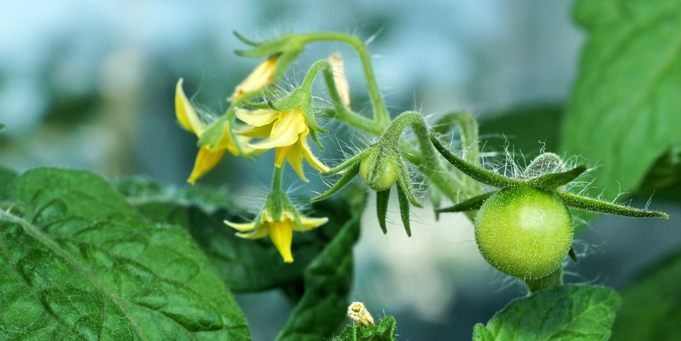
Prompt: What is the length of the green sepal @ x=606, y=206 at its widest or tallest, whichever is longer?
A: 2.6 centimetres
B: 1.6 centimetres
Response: B

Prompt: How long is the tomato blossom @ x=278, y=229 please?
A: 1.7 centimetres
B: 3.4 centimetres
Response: A

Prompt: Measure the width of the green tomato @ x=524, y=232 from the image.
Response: 1.4 centimetres

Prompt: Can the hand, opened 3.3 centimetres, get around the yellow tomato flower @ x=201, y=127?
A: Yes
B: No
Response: A

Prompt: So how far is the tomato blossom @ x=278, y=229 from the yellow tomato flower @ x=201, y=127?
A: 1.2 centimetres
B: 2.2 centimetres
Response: B

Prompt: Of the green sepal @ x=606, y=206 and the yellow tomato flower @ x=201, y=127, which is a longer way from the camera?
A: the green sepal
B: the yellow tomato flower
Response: B

